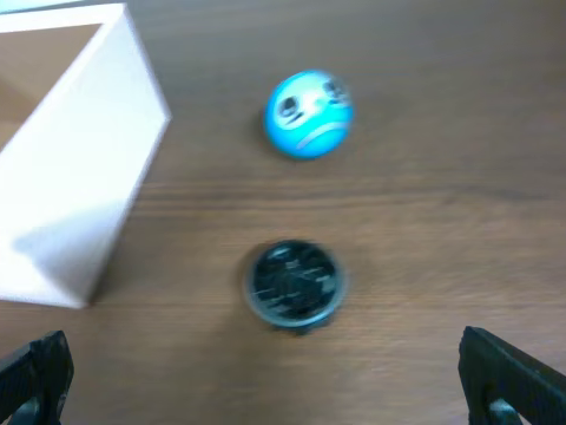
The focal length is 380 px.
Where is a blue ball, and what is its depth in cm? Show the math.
Pixel: (309, 108)
Endpoints: (267, 135), (348, 95)
Span in pixels = √((348 − 267)² + (135 − 95)²) = 90 px
True span ≈ 6.2 cm
Distance from the camera = focal length × true span ÷ span in pixels = 380 × 6.2 ÷ 90 = 26.2 cm
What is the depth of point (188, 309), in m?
0.235
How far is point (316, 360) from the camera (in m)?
0.205
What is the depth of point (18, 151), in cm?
19.0
